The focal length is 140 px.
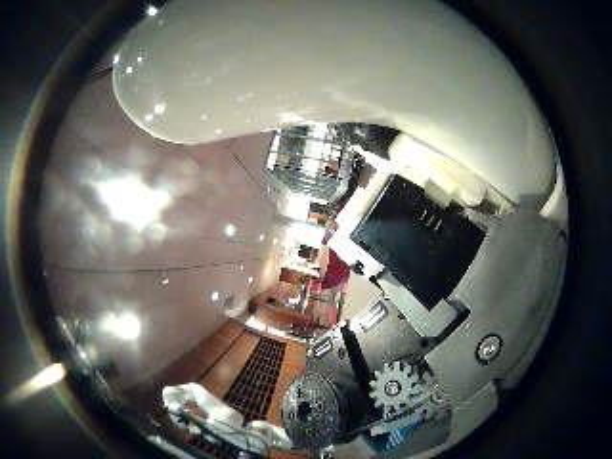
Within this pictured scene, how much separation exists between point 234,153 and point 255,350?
16.377 feet

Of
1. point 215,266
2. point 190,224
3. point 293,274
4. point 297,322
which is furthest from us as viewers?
point 293,274

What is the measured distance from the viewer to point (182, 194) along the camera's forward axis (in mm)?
1872

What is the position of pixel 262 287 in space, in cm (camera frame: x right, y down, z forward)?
(-190.7, 280.6, 611.9)

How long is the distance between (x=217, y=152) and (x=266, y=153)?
1983mm

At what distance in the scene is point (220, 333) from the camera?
3.21 m

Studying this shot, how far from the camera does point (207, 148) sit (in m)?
2.07

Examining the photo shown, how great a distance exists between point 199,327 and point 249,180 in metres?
4.08

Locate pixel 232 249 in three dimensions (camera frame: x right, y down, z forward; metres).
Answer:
(-1.946, 0.636, 3.610)

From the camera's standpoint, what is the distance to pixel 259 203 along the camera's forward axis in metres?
4.45

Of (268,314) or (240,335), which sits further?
(268,314)

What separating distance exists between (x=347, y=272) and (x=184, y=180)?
271.8cm

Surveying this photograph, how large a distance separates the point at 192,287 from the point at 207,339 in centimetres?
182.3

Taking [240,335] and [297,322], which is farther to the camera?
[297,322]

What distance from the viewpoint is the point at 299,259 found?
6.60 metres

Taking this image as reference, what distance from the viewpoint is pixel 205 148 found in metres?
2.04

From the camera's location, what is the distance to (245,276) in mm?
4619

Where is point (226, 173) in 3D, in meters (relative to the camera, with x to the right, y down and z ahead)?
(-1.671, -1.124, 2.756)

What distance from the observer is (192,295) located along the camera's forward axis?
2397mm

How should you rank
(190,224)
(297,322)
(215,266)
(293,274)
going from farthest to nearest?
1. (293,274)
2. (297,322)
3. (215,266)
4. (190,224)

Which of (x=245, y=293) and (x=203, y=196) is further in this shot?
(x=245, y=293)

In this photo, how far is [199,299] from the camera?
2631 millimetres

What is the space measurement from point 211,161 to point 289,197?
4361 mm
